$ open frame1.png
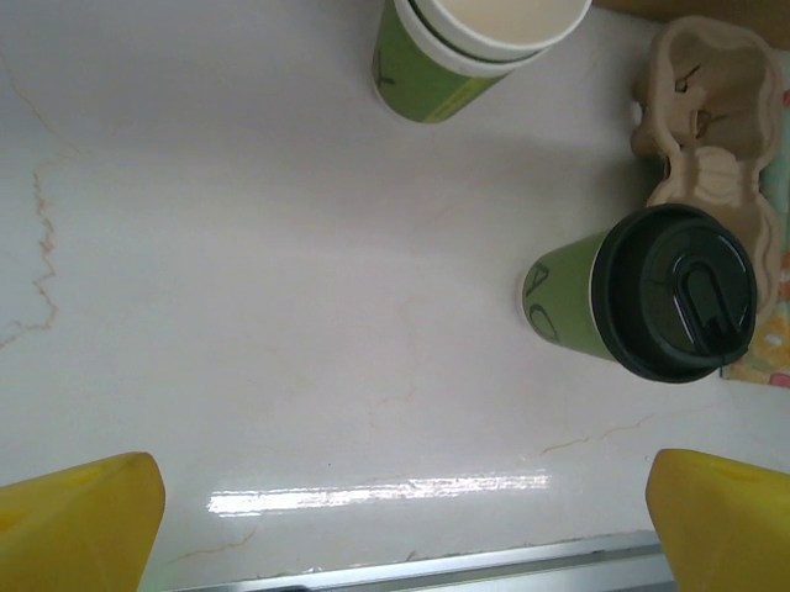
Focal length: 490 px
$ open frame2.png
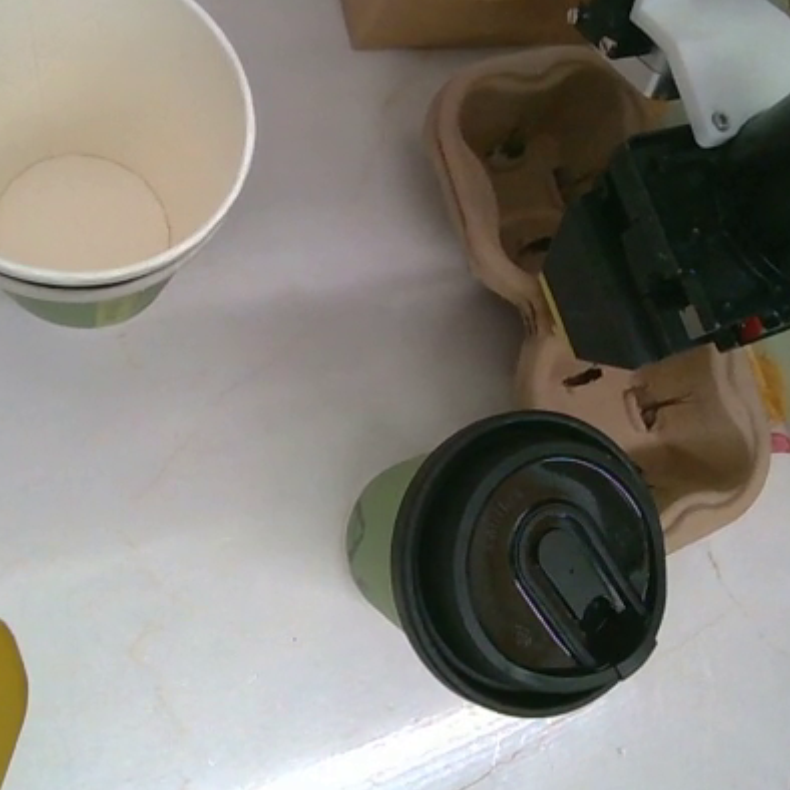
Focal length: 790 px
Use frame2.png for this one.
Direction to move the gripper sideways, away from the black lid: left.
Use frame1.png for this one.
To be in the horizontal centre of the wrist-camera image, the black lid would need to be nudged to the left.
